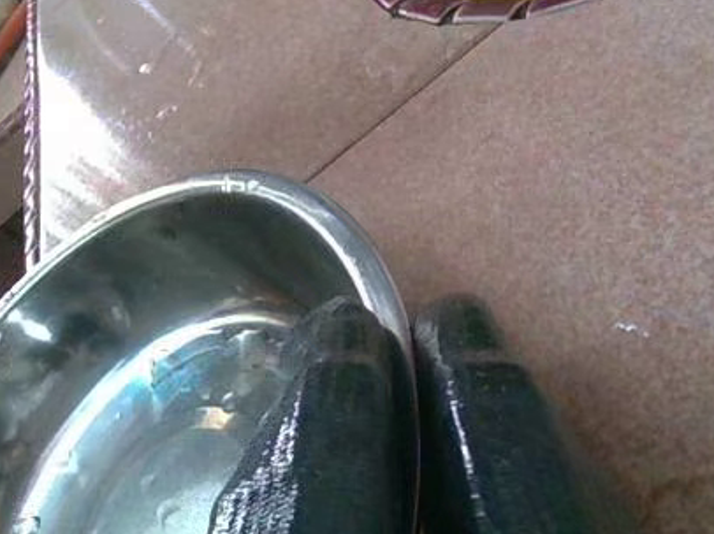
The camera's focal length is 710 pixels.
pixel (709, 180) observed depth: 11.4cm
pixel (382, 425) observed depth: 6.9cm
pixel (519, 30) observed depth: 16.0cm
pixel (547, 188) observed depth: 13.2cm
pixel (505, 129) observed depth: 14.7cm
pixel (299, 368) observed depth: 7.8cm
